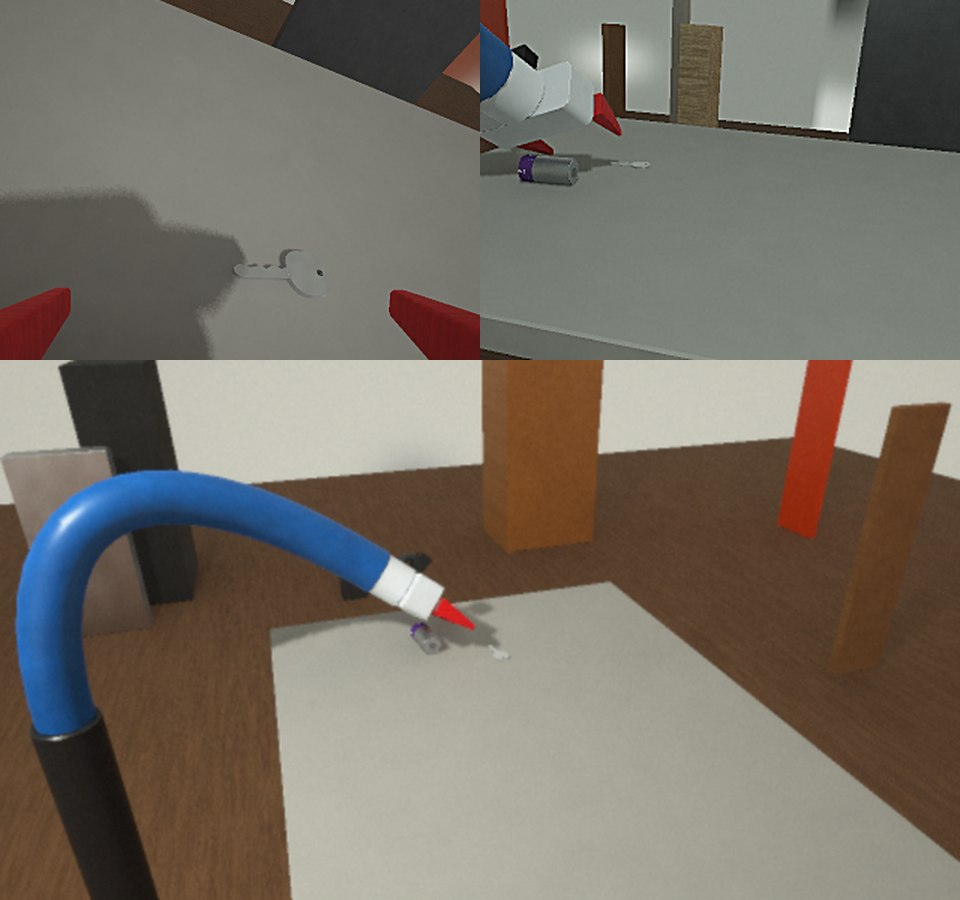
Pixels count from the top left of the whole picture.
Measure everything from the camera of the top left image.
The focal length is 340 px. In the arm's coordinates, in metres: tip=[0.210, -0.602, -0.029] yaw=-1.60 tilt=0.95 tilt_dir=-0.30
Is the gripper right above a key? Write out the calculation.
Key: at (294, 273)
Spot straight below the gripper: (192, 341)
Error right in the picture ≈ 0.053 m
Error up in the picture ≈ 0.040 m
Picture right, in the arm's axes = (cos(yaw), sin(yaw)) = (cos(-1.60), sin(-1.60)) = (-0.029, -1.000)
Picture up, in the arm's axes = (-sin(yaw), cos(yaw)) = (1.000, -0.029)
Move = error right × picture right + error up × picture up = 0.053 × (-0.029, -1.000) + 0.040 × (1.000, -0.029) = (0.038, -0.054) m
New position = tip + move = (0.210, -0.602) + (0.038, -0.054) = (0.248, -0.656) m
Length of the move = √(0.038² + (-0.054)²) = 0.066 m
Lined up (within 0.02 m)? 0.066 ≥ 0.02, so no
